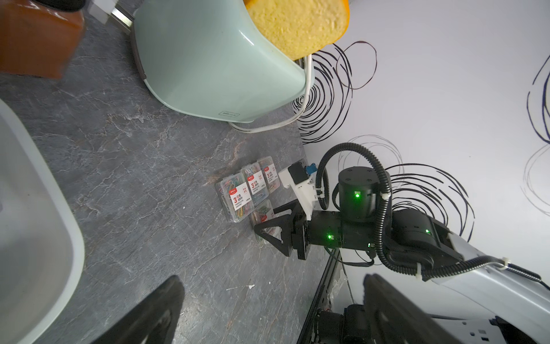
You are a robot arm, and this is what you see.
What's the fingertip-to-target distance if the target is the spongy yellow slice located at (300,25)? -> approx. 0.230 m
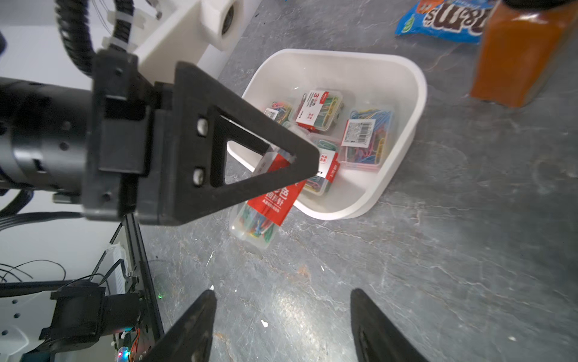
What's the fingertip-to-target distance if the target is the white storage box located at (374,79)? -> approx. 0.219 m
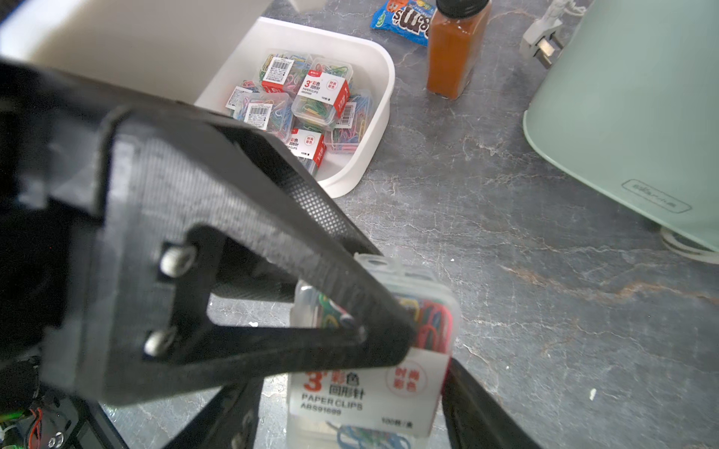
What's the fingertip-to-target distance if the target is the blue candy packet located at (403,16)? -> approx. 0.376 m
